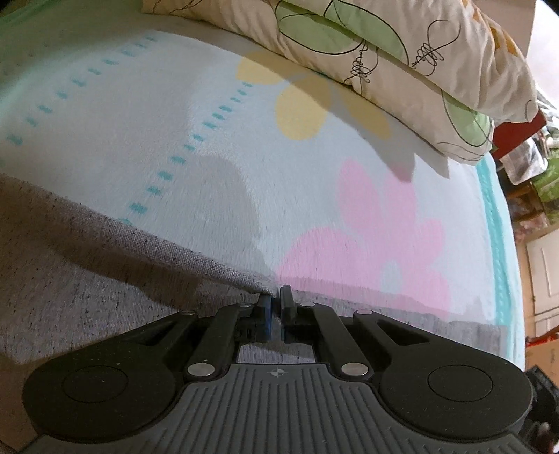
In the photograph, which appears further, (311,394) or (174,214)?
(174,214)

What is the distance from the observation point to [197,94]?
0.201 meters

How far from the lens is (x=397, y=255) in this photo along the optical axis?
0.219 metres

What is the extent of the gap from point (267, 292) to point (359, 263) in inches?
3.38

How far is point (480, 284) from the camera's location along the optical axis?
277mm

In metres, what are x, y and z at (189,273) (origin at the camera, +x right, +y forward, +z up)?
(-0.048, 0.135, -0.022)

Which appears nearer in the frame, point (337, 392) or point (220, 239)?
point (337, 392)

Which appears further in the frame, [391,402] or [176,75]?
[176,75]

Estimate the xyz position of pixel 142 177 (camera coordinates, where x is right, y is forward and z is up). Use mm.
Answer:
(-90, 154, 38)

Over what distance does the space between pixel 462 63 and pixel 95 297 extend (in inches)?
16.47

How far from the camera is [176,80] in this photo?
0.198m

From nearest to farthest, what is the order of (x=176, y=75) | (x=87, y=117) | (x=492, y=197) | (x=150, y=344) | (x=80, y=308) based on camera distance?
(x=150, y=344) → (x=80, y=308) → (x=87, y=117) → (x=176, y=75) → (x=492, y=197)

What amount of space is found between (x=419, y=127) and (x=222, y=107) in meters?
0.291

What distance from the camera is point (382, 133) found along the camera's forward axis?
0.292m

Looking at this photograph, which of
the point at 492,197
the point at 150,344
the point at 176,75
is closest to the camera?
the point at 150,344

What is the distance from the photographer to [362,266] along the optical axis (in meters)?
0.197

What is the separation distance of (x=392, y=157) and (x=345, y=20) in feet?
0.616

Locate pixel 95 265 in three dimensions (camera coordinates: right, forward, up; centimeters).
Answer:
(-10.0, 11.6, -1.7)

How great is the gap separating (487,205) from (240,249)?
1.637ft

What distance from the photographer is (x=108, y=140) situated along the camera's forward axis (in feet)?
0.496

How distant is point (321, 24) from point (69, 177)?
0.329 m

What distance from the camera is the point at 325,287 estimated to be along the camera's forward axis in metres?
0.176

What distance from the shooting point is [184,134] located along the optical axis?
7.11 inches
